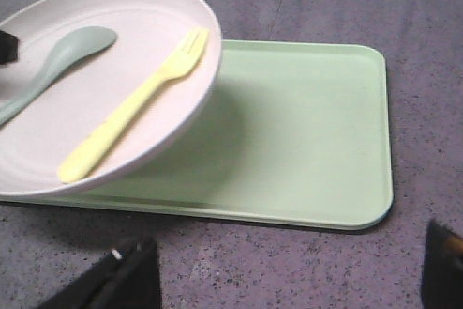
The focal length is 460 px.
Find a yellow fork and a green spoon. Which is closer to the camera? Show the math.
Yellow fork: pixel (85, 157), depth ≈ 33.9 cm
Green spoon: pixel (85, 41), depth ≈ 41.5 cm
Comparison: 33.9 < 41.5
Closer to the camera: yellow fork
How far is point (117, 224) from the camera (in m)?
0.364
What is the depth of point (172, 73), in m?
0.379
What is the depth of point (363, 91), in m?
0.482
